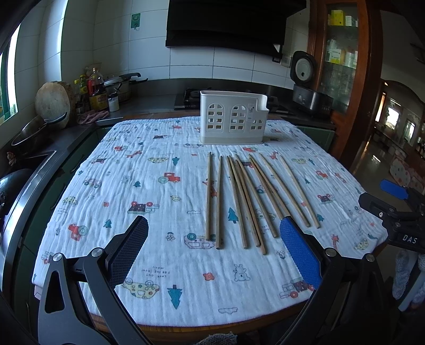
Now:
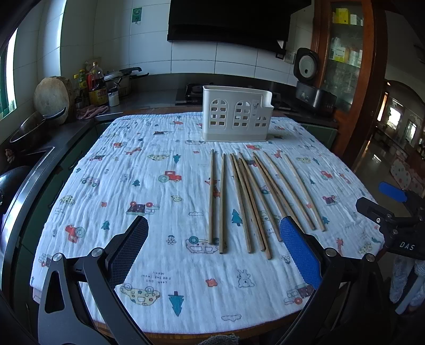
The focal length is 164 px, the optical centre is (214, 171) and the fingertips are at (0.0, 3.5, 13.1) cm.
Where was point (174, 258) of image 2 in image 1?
[174, 253]
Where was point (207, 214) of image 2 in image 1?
[204, 212]
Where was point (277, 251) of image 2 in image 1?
[272, 247]
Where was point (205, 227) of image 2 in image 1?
[202, 225]
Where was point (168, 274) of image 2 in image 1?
[168, 268]
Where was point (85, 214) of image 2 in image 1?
[87, 213]
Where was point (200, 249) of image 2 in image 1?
[197, 244]
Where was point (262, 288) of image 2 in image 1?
[258, 282]
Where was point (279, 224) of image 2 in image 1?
[277, 223]
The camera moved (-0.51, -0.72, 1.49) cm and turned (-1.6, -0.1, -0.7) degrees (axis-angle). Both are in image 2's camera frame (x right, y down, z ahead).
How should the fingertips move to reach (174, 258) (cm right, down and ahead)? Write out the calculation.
In image 1: (174, 253)
Lens distortion: too large to triangulate
Estimated depth ~ 19.0 cm
Right of the camera ~ -5.2 cm
Down from the camera ~ 11.4 cm
Offset = (right, down, depth) - fingertips = (-5.2, 11.4, 19.0) - (0.0, 3.5, 13.1) = (-5.2, 7.9, 5.9) cm
Would the fingertips close on that exact spot? no
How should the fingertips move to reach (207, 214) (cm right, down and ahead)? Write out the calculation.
In image 1: (204, 212)
Lens distortion: small
Without the rotation = (204, 212) rotated by (1.6, 0.1, 0.7) degrees = (204, 207)
Shift in y = 207 - 214 = -7 px, too small to triangulate
Estimated depth ~ 25.4 cm
Right of the camera = (x - centre x) * depth / focal length = (207 - 214) * 25.4 / 164 = -1.1 cm
Down from the camera = (y - centre y) * depth / focal length = (214 - 171) * 25.4 / 164 = 6.7 cm
Offset = (right, down, depth) - fingertips = (-1.1, 6.7, 25.4) - (0.0, 3.5, 13.1) = (-1.1, 3.2, 12.3) cm
Would the fingertips close on that exact spot? no
